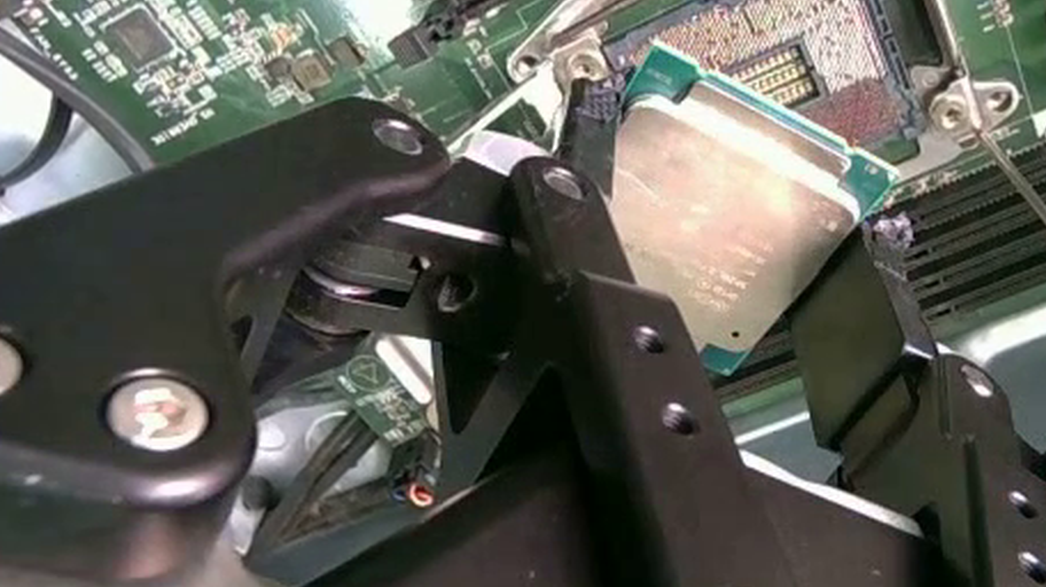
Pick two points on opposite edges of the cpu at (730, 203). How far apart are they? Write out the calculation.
True size ≈ 4.4 cm
Edge pixels: (619, 104), (814, 279)
Size in the image = √((814 - 619)² + (279 - 104)²) = 262 px
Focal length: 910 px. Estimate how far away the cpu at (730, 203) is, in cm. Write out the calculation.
Distance from the camera = focal length × true size / size in the image = 910 × 4.4 / 262 = 15.3 cm
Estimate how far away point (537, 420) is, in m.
0.10
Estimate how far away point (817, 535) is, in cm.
8.7
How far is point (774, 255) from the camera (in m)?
0.15
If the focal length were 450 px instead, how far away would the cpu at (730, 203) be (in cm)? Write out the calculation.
Distance from the camera = focal length × true size / size in the image = 450 × 4.4 / 262 = 7.6 cm
